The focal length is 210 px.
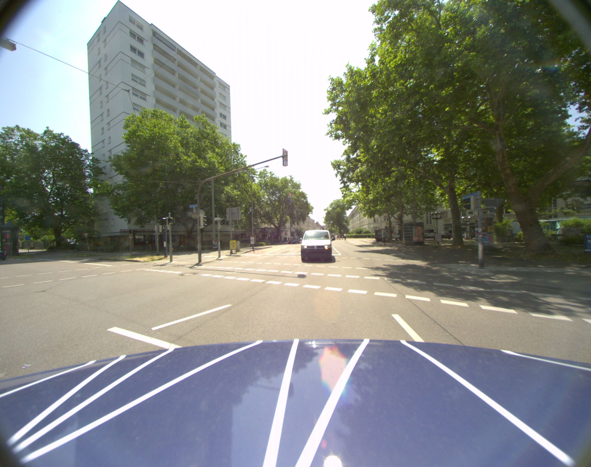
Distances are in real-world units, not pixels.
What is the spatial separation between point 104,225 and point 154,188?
2975 cm

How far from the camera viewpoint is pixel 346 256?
1598 centimetres

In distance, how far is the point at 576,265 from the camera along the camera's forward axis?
30.3 ft

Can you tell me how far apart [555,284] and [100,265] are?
2442cm

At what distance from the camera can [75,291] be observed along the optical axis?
23.7ft

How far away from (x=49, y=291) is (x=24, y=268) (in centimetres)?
1305

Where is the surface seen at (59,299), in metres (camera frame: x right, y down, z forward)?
(-7.06, 1.90, 6.18)

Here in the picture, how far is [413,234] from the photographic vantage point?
2485 centimetres

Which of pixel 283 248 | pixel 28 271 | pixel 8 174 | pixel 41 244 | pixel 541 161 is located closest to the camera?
pixel 28 271

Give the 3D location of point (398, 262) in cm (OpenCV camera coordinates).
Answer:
(609, 161, 1236)

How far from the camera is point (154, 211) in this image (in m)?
26.5

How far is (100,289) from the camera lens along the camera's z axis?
23.9 feet

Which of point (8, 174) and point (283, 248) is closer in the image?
point (283, 248)

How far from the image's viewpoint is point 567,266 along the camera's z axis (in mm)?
8976

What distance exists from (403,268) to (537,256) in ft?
25.9

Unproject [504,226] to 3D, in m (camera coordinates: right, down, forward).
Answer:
(22.76, -1.01, 22.70)

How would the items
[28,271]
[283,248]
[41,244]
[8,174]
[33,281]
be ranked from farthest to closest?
[41,244] > [8,174] > [283,248] > [28,271] > [33,281]

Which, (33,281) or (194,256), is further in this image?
(194,256)

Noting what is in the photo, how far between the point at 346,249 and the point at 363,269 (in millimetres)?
13938

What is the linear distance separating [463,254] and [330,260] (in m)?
9.87

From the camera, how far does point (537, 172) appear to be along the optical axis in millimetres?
16871

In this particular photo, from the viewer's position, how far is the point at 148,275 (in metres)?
10.2

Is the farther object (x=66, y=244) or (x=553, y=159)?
(x=66, y=244)
